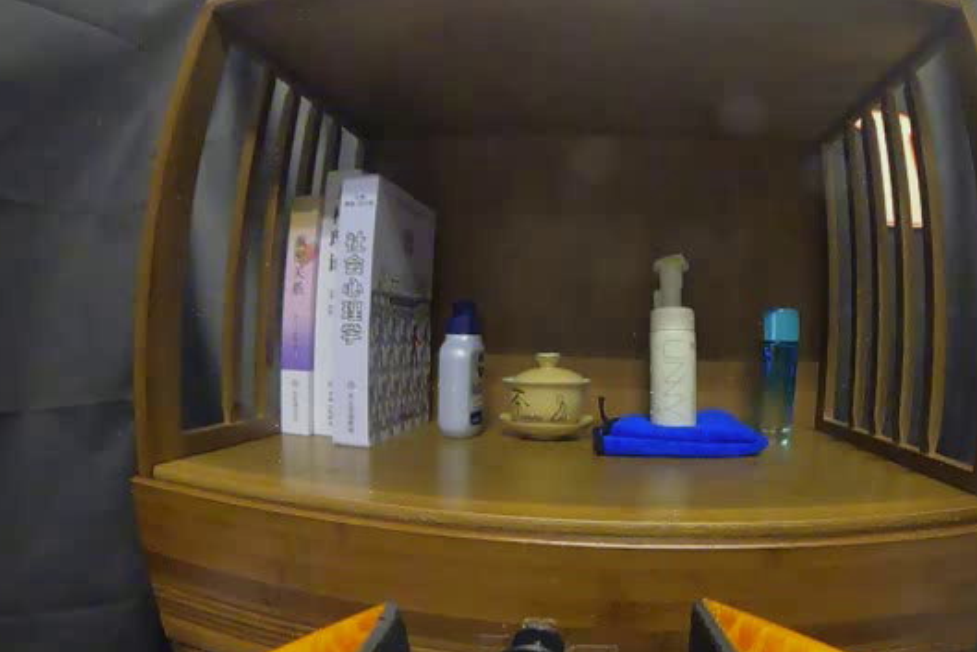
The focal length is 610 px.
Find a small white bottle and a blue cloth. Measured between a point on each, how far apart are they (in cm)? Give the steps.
Small white bottle: at (462, 348), depth ≈ 54.9 cm
Blue cloth: at (634, 436), depth ≈ 48.6 cm
Offset across the image ≈ 17.0 cm
Depth offset = 54.9 - 48.6 = 6.3 cm
Straight-line distance = √(offset across the image² + depth offset²) = √(17.0² + 6.3²) = 18.1 cm
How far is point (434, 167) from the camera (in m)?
0.695
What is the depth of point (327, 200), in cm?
50.8
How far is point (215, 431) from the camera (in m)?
0.409
